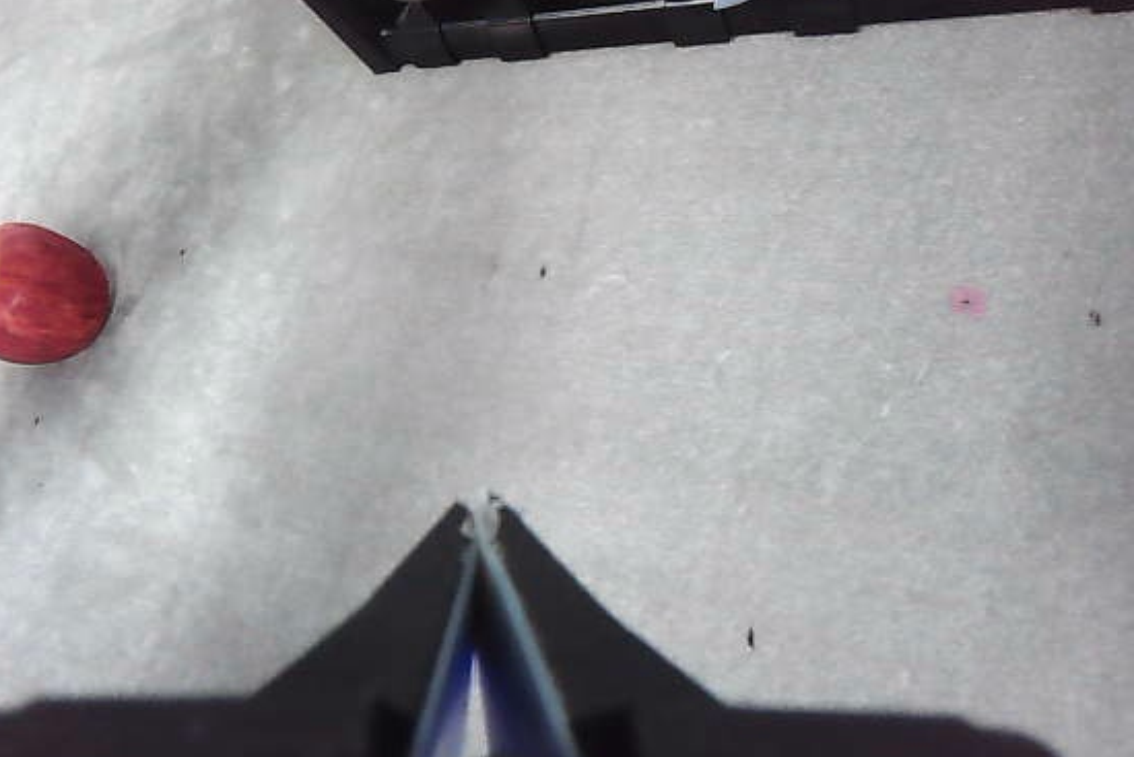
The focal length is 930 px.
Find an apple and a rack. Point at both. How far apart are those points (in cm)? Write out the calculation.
Apple: at (27, 293), depth ≈ 46.0 cm
Rack: at (431, 31), depth ≈ 43.3 cm
Difference across the image ≈ 23.4 cm
Depth difference = 46.0 - 43.3 = 2.7 cm
Distance = √(difference across the image² + depth difference²) = √(23.4² + 2.7²) = 23.6 cm
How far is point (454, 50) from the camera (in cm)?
44.4
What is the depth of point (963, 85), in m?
0.337
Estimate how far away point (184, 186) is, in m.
0.513
